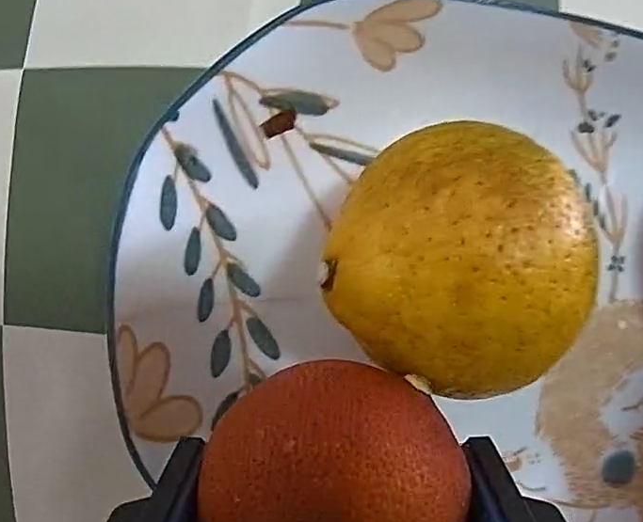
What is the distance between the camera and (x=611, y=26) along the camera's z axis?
5.22 inches

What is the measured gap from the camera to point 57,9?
147 mm

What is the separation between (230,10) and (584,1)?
0.11 m

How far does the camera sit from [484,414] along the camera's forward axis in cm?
15.1

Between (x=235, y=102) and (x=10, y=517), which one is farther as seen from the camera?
(x=10, y=517)

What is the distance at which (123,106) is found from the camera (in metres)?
0.15

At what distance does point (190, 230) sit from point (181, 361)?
0.03 metres

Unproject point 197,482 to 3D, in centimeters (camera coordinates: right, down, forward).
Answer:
(-2.2, 3.9, 9.5)

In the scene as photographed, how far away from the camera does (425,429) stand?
0.10m

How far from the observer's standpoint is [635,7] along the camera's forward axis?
159 millimetres

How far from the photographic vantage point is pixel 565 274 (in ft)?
0.32

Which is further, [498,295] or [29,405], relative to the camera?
[29,405]

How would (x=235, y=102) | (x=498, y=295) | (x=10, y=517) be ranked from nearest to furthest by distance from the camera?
1. (x=498, y=295)
2. (x=235, y=102)
3. (x=10, y=517)

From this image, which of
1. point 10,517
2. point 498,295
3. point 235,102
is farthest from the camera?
point 10,517

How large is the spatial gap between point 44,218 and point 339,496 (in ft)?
0.38

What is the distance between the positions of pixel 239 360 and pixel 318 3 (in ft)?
0.29

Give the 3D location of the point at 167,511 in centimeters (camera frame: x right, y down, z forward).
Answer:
(-2.5, 4.0, 8.4)

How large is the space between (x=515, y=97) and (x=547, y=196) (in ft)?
0.18

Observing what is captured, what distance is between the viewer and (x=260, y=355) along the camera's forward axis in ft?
0.47

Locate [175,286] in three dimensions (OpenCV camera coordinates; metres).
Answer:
(-0.034, 0.006, 0.132)

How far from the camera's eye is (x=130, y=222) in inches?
4.82

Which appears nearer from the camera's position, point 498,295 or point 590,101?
point 498,295

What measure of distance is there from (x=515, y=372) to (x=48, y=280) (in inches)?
4.85
